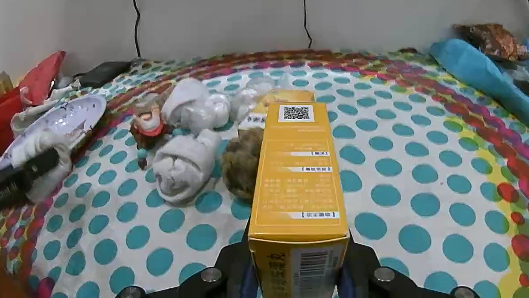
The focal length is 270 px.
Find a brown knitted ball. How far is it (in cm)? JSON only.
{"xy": [243, 165], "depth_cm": 18.9}
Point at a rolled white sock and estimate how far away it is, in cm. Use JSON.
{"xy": [181, 170], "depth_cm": 20.6}
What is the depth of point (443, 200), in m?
0.196
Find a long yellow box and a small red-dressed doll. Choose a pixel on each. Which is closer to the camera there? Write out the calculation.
Long yellow box: pixel (300, 181), depth ≈ 9.3 cm
Small red-dressed doll: pixel (148, 126), depth ≈ 25.0 cm
Compare the depths: 9.3 < 25.0
Closer to the camera: long yellow box
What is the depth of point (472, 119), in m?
0.285
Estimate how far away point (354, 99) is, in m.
0.330
